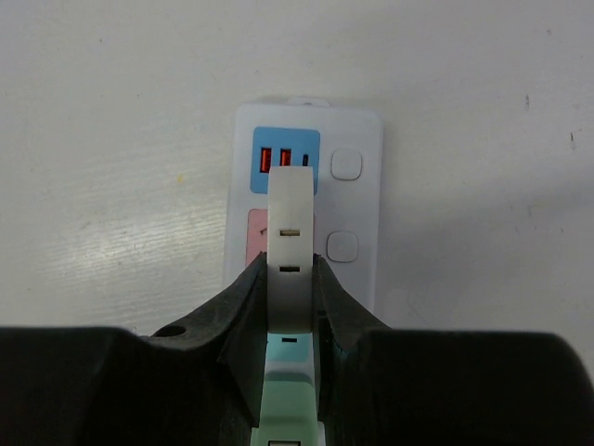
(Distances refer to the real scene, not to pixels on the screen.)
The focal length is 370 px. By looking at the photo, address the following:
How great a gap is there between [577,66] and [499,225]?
10.9 centimetres

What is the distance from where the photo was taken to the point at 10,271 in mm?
208

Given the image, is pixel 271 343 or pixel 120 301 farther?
pixel 120 301

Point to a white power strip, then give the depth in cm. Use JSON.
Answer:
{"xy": [357, 204], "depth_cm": 20.2}

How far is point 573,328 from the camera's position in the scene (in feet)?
0.709

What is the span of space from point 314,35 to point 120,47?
115 mm

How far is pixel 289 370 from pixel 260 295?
0.250 ft

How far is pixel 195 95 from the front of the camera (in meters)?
0.213

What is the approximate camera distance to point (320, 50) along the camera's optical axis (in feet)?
0.709

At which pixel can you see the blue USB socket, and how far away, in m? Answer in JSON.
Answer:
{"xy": [286, 153], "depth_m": 0.196}

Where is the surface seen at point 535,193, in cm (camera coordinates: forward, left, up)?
(21.7, -13.9, 1.6)

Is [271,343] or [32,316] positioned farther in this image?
[32,316]

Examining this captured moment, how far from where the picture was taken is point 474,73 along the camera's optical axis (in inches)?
8.59

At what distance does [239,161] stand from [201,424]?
155 mm

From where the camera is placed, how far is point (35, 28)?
21.2 centimetres

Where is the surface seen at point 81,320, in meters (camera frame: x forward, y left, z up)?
(0.209, 0.129, -0.057)

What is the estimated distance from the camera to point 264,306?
0.420ft

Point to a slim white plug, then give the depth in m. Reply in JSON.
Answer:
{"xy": [290, 218], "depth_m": 0.129}

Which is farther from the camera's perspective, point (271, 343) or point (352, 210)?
point (352, 210)

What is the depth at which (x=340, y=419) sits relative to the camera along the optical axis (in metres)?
0.068
